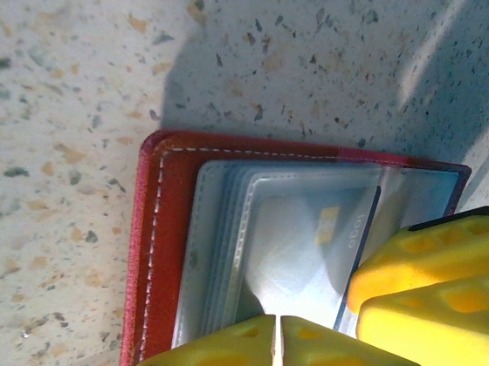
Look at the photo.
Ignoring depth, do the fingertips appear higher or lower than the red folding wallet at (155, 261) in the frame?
lower

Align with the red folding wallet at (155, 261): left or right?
left

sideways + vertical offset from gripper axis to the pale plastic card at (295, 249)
right: 0.4 centimetres, up: 2.2 centimetres

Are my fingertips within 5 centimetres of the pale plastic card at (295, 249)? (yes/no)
yes

